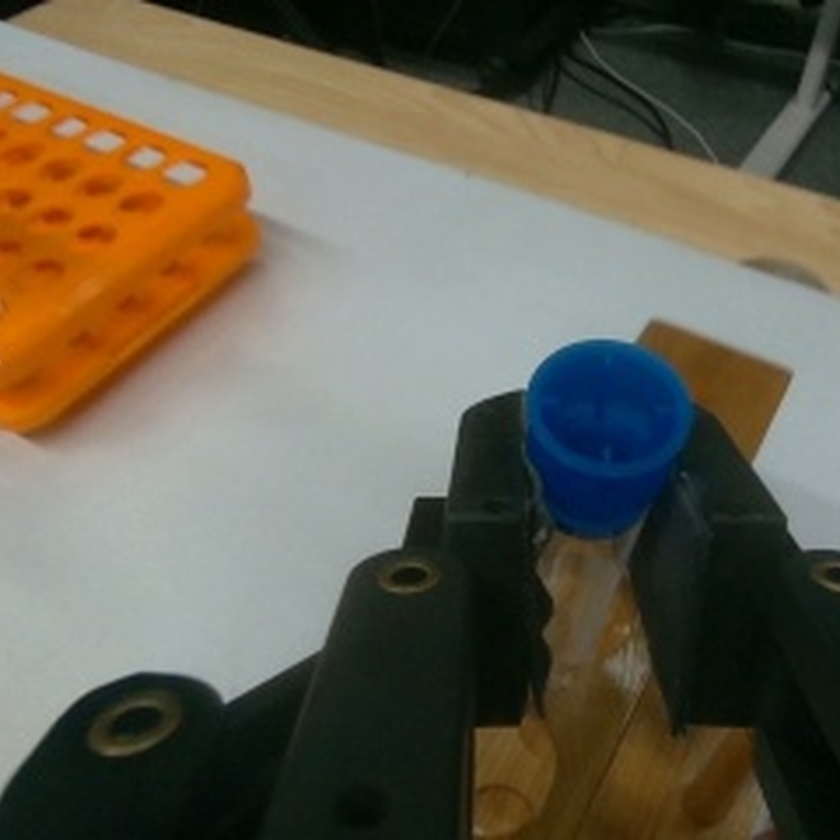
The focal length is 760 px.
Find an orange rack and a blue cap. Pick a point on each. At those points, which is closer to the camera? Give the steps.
Orange rack: pixel (103, 218), depth ≈ 26.9 cm
Blue cap: pixel (607, 393), depth ≈ 9.3 cm
Comparison: 9.3 < 26.9
Answer: blue cap
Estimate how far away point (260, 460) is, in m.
0.261
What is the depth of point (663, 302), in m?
0.308
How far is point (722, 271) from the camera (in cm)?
32.0
